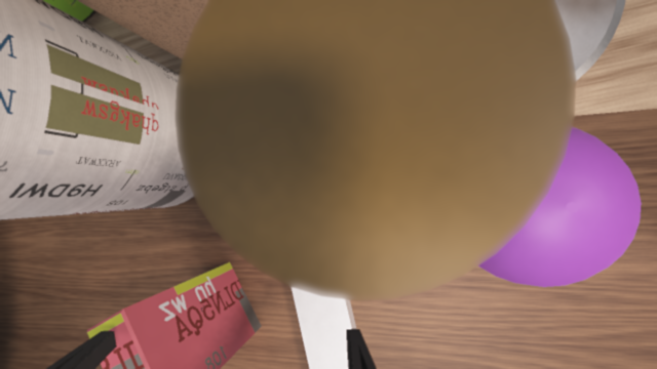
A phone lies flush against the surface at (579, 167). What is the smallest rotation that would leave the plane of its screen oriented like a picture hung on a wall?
Roughly 67°
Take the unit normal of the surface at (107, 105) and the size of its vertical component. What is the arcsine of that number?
Roughly 0°
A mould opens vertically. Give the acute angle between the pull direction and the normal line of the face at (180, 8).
Roughly 89°
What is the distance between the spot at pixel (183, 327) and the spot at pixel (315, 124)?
Roughly 12.3 centimeters
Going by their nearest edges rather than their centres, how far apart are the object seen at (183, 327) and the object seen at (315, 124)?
Roughly 7.3 centimeters
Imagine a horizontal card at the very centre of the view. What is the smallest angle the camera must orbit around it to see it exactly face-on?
Roughly 12°
